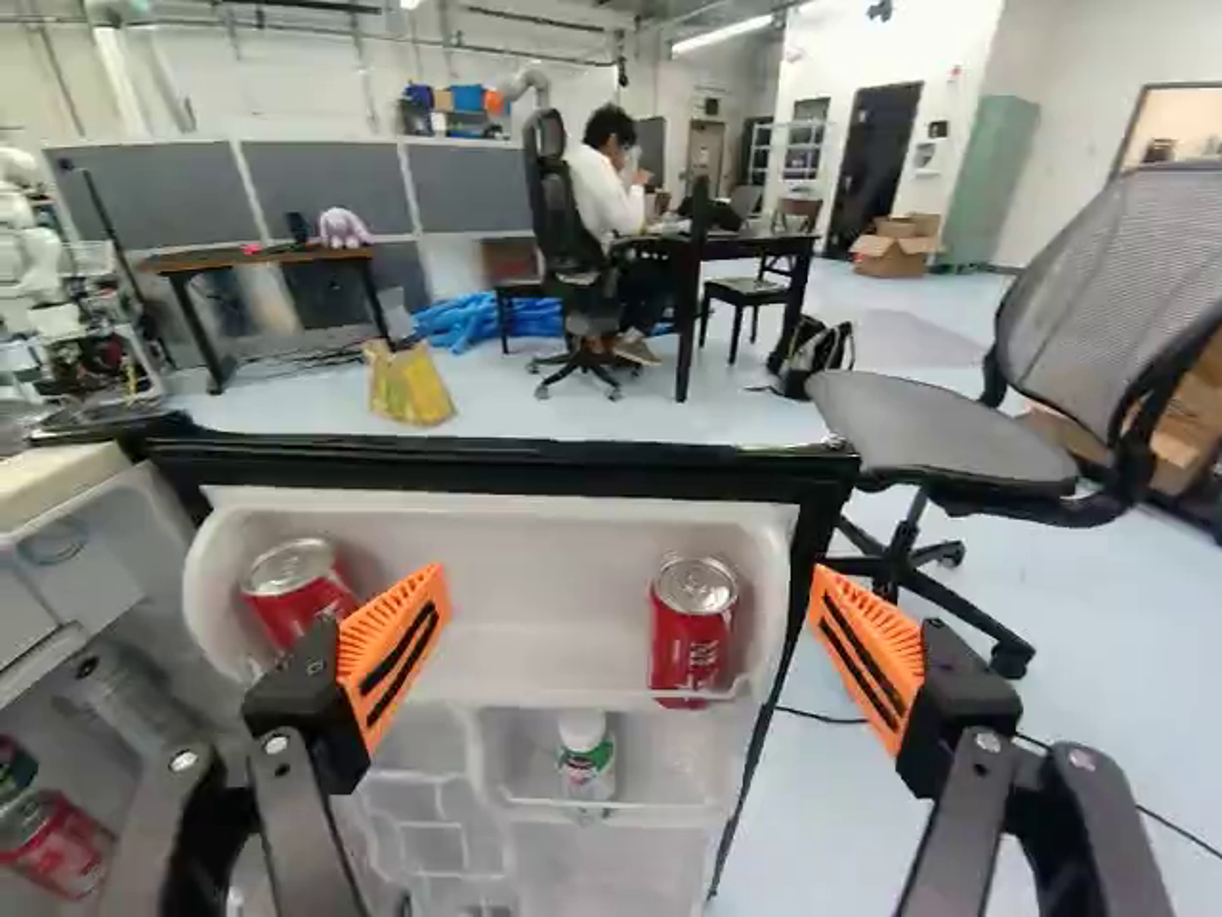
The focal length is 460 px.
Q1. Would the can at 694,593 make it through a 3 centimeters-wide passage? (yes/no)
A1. no

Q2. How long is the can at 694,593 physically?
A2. approximately 8.9 centimeters

